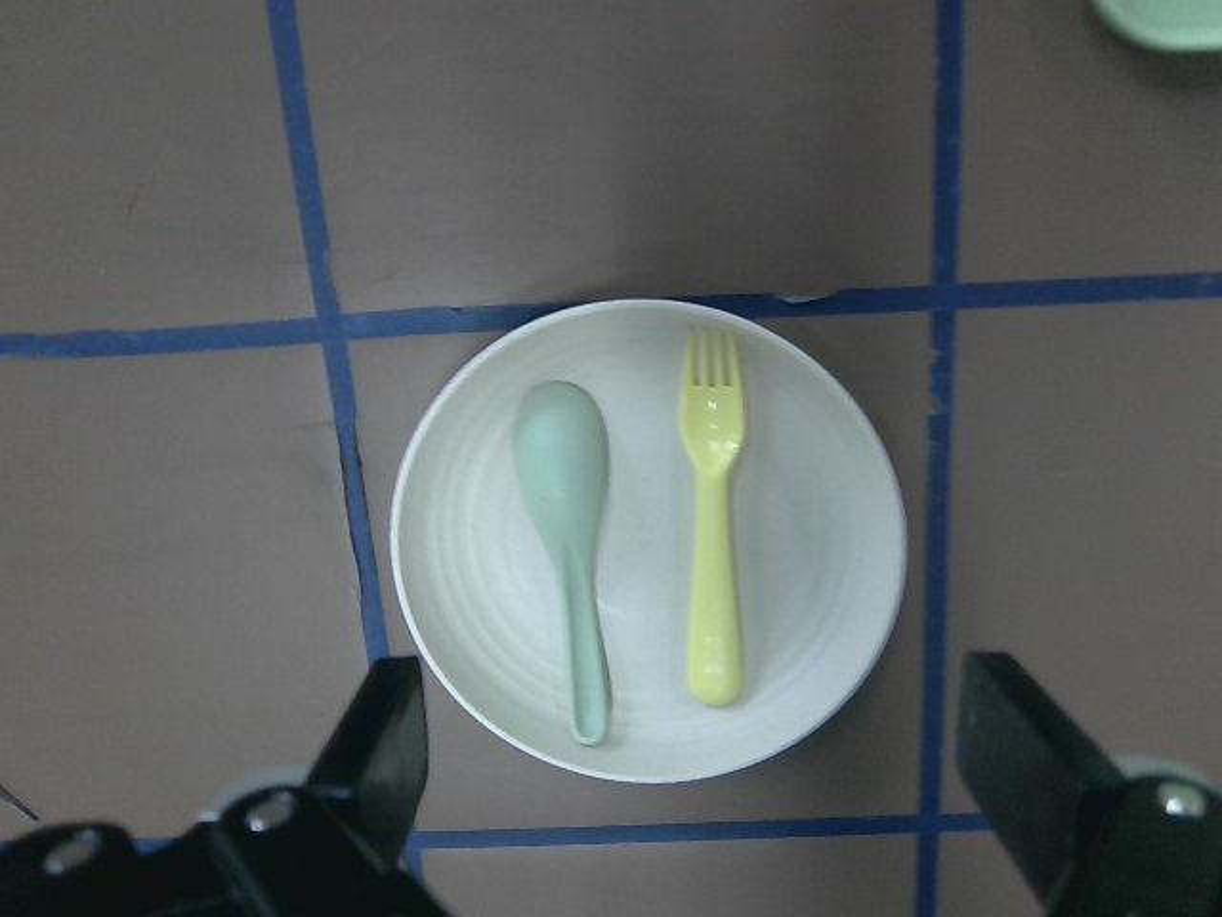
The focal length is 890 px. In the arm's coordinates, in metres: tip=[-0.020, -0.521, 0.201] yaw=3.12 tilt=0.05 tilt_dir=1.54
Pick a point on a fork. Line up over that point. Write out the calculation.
Fork: at (711, 392)
Where the gripper would land: (666, 417)
Offset right in the image ≈ 0.018 m
Offset up in the image ≈ 0.012 m
Image right, in the arm's axes = (cos(yaw), sin(yaw)) = (cos(3.12), sin(3.12)) = (-1.000, 0.022)
Image up, in the arm's axes = (-sin(yaw), cos(yaw)) = (-0.022, -1.000)
Move = offset right · image right + offset up · image up = 0.018 · (-1.000, 0.022) + 0.012 · (-0.022, -1.000) = (-0.018, -0.012) m
Target = tip + move = (-0.020, -0.521) + (-0.018, -0.012) = (-0.038, -0.533) m
Distance to move = √((-0.018)² + (-0.012)²) = 0.022 m
Already lined up (within 0.02 m)? 0.022 ≥ 0.02, so no
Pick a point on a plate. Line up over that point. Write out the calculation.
Plate: at (816, 491)
Where the gripper would land: (666, 417)
Offset right in the image ≈ 0.062 m
Offset up in the image ≈ -0.032 m
Image right, in the arm's axes = (cos(yaw), sin(yaw)) = (cos(3.12), sin(3.12)) = (-1.000, 0.022)
Image up, in the arm's axes = (-sin(yaw), cos(yaw)) = (-0.022, -1.000)
Move = offset right · image right + offset up · image up = 0.062 · (-1.000, 0.022) + (-0.032) · (-0.022, -1.000) = (-0.061, 0.033) m
Target = tip + move = (-0.020, -0.521) + (-0.061, 0.033) = (-0.081, -0.488) m
Distance to move = √((-0.061)² + 0.033²) = 0.069 m
Already lined up (within 0.02 m)? 0.069 ≥ 0.02, so no
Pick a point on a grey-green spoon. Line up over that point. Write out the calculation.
Grey-green spoon: at (558, 434)
Where the gripper would land: (666, 417)
Offset right in the image ≈ -0.042 m
Offset up in the image ≈ -0.003 m
Image right, in the arm's axes = (cos(yaw), sin(yaw)) = (cos(3.12), sin(3.12)) = (-1.000, 0.022)
Image up, in the arm's axes = (-sin(yaw), cos(yaw)) = (-0.022, -1.000)
Move = offset right · image right + offset up · image up = -0.042 · (-1.000, 0.022) + (-0.003) · (-0.022, -1.000) = (0.042, 0.002) m
Target = tip + move = (-0.020, -0.521) + (0.042, 0.002) = (0.022, -0.519) m
Distance to move = √(0.042² + 0.002²) = 0.042 m
Already lined up (within 0.02 m)? 0.042 ≥ 0.02, so no
